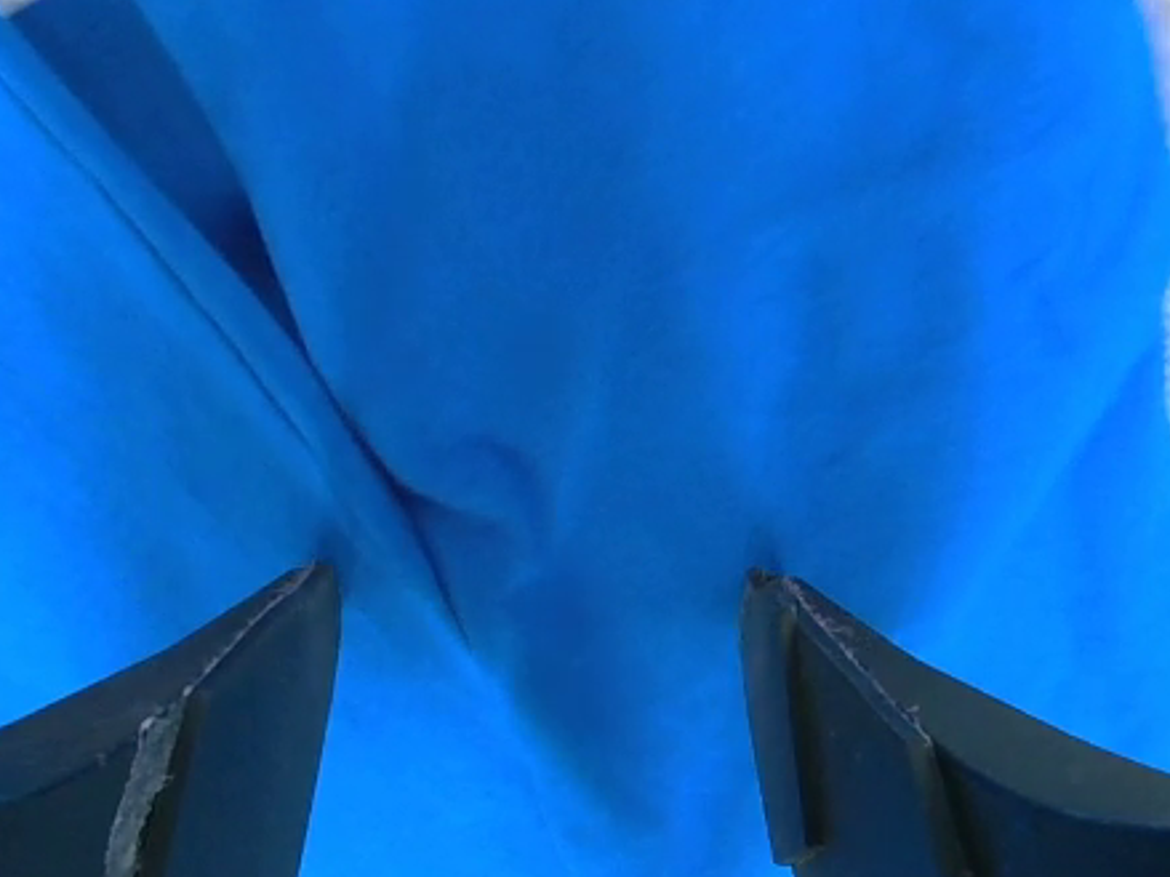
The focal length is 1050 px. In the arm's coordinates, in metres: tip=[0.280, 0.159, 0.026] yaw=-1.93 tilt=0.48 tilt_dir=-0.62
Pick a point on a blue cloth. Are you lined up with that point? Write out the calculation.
Blue cloth: pixel (638, 163)
Going straight down, the gripper lands at: (538, 593)
Offset right in the picture ≈ 0.013 m
Offset up in the picture ≈ 0.059 m
Picture right, in the arm's axes = (cos(yaw), sin(yaw)) = (cos(-1.93), sin(-1.93)) = (-0.352, -0.936)
Picture up, in the arm's axes = (-sin(yaw), cos(yaw)) = (0.936, -0.352)
Move = offset right × picture right + offset up × picture up = 0.013 × (-0.352, -0.936) + 0.059 × (0.936, -0.352) = (0.051, -0.033) m
Target = tip + move = (0.280, 0.159) + (0.051, -0.033) = (0.331, 0.126) m
Length of the move = √(0.051² + (-0.033)²) = 0.061 m
Lined up (within 0.02 m)? 0.061 ≥ 0.02, so no
